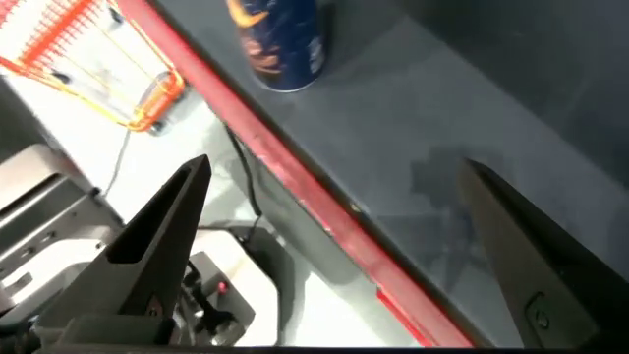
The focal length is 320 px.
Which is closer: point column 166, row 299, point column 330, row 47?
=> point column 166, row 299
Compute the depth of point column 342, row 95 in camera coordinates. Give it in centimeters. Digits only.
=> 26.7
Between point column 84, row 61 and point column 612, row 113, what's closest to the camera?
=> point column 612, row 113
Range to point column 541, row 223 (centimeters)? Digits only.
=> 8.8
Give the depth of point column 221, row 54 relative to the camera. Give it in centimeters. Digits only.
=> 28.0
